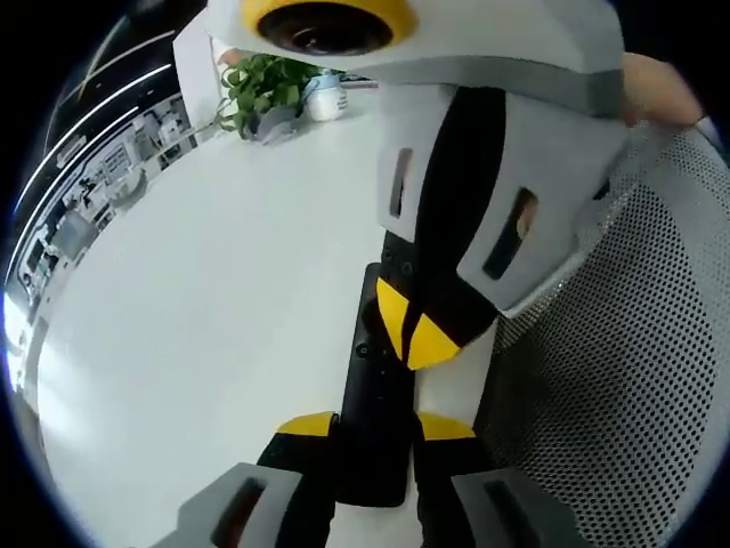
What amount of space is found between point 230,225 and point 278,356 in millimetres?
197

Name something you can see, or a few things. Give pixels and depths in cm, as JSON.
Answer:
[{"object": "black remote", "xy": [382, 377], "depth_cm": 12.8}, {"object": "potted plant", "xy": [260, 91], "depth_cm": 39.0}, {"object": "white table", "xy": [205, 297], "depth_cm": 19.8}]

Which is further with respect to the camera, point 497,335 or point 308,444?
point 497,335

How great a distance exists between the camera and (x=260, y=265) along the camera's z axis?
218 mm

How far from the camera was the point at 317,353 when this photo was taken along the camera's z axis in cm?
16.7

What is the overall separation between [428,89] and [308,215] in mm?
219

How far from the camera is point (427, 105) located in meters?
0.068

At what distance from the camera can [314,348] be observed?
16.9 centimetres

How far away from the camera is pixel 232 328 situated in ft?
0.585

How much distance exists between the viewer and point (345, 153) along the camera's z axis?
35.6 cm

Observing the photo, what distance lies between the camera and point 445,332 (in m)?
0.114

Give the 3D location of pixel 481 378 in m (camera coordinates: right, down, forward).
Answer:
(0.078, 0.068, 0.156)

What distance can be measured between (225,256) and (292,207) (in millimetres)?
100

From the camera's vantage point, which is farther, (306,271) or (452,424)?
(306,271)

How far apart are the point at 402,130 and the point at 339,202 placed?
0.658 ft

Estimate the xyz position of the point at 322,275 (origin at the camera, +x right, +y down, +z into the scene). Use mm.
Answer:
(-46, -8, 208)

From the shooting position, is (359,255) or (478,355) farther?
(359,255)

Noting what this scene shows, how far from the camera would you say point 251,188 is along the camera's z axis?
0.312m
